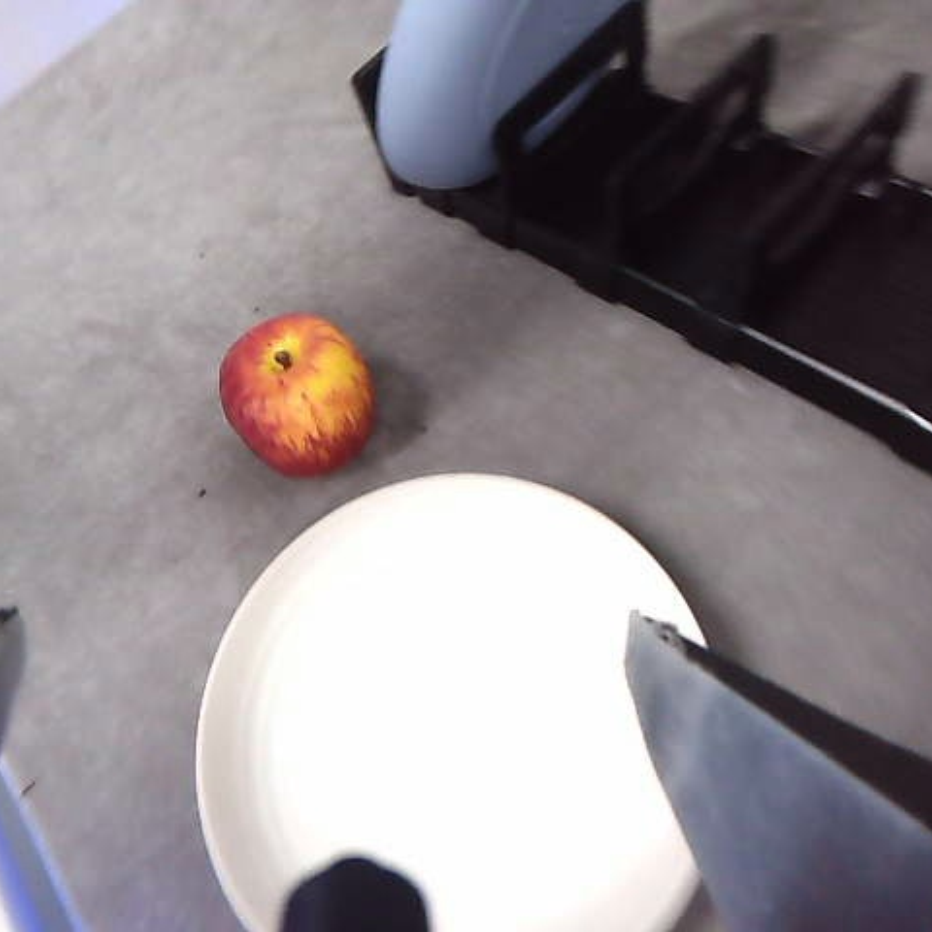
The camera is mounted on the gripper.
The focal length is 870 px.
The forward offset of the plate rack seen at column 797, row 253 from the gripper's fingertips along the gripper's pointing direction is 274 mm.
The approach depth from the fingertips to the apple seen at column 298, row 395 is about 258 mm.
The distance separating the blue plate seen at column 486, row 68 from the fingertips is 310 mm.
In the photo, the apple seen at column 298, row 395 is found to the left of the gripper.
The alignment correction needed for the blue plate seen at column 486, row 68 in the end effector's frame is 60 mm to the right and 93 mm up.
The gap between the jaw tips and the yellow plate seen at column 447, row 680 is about 241 mm.
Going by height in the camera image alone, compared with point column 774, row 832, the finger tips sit higher.
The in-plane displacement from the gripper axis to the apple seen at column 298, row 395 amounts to 21 mm to the left and 40 mm down.
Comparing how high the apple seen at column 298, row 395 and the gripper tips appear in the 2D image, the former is higher.
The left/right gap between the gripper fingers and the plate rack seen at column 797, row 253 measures 197 mm to the right.
